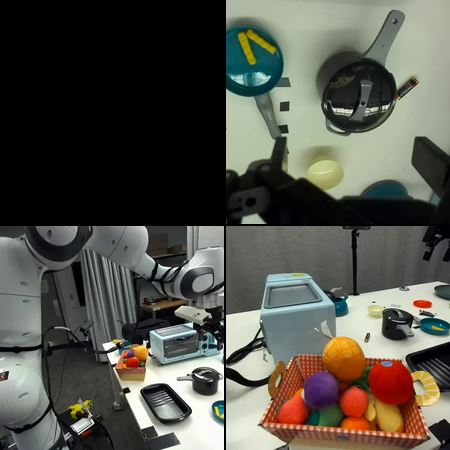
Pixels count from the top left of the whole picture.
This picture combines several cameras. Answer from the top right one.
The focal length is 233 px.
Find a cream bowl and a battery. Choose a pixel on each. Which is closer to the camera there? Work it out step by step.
Cream bowl: at (325, 175), depth ≈ 51.6 cm
Battery: at (407, 88), depth ≈ 43.5 cm
Comparison: 43.5 < 51.6
Closer: battery
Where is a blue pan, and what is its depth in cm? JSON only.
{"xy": [228, 63], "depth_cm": 38.7}
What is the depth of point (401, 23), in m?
0.32
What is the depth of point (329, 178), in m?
0.52
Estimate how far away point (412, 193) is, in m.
0.60
